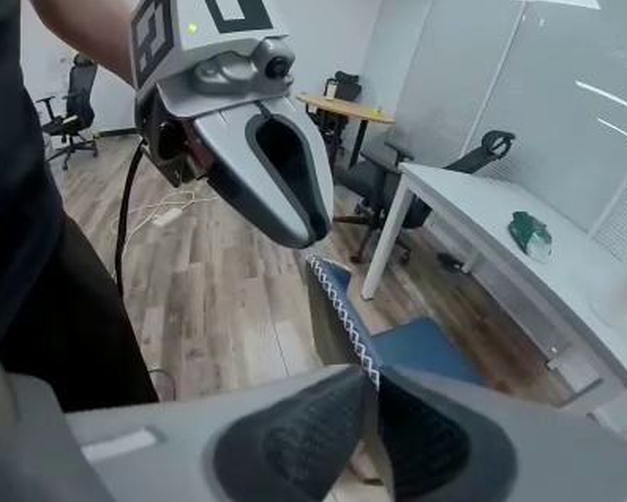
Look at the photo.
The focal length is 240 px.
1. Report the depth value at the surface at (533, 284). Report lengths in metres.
0.42 metres
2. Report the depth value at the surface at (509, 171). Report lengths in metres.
1.21 metres
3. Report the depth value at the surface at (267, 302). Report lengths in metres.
1.21 metres
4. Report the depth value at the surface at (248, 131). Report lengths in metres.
0.14 metres
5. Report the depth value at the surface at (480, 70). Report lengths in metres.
1.26 metres
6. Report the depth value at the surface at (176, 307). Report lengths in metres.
1.12 metres
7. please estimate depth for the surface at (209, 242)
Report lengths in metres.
1.49 metres
